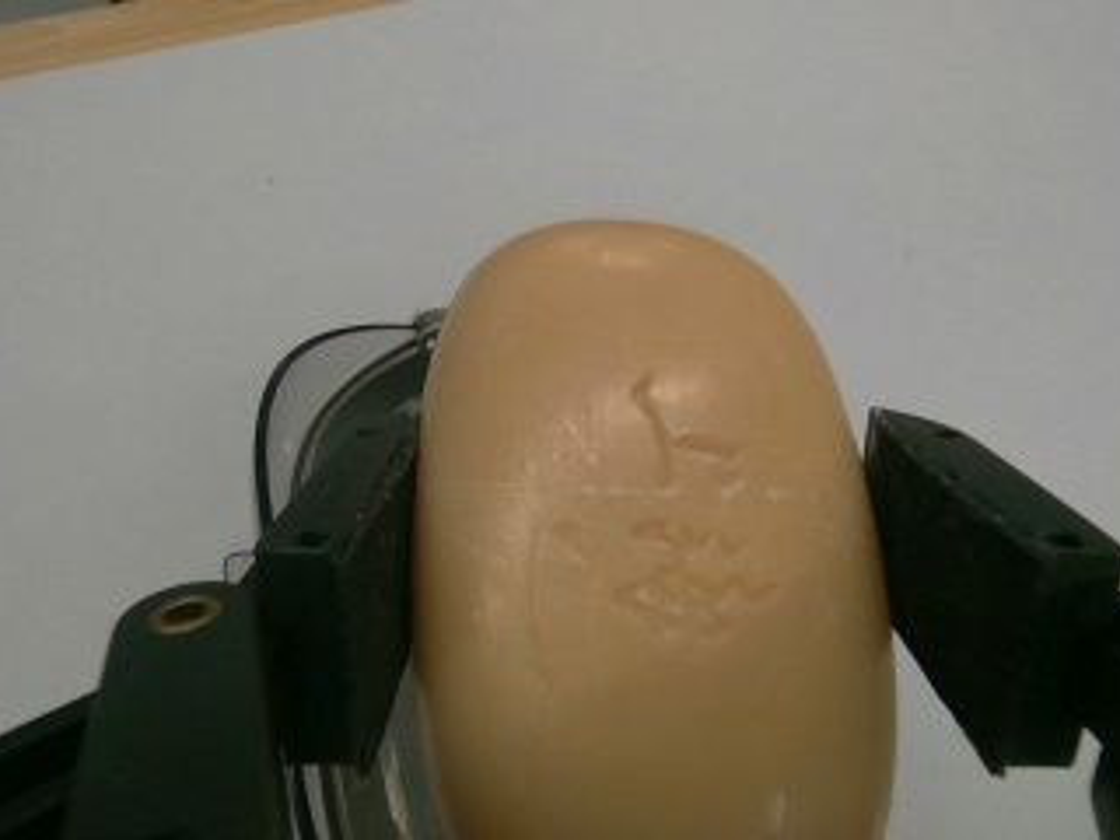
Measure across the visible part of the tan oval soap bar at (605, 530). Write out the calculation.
Real span ~ 5.3 cm
Opposite edges: (418, 530), (873, 530)
Apparent span = 873 - 418 = 455 px
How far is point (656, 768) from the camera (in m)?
0.073
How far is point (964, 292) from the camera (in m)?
0.239
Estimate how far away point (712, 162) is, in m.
0.269
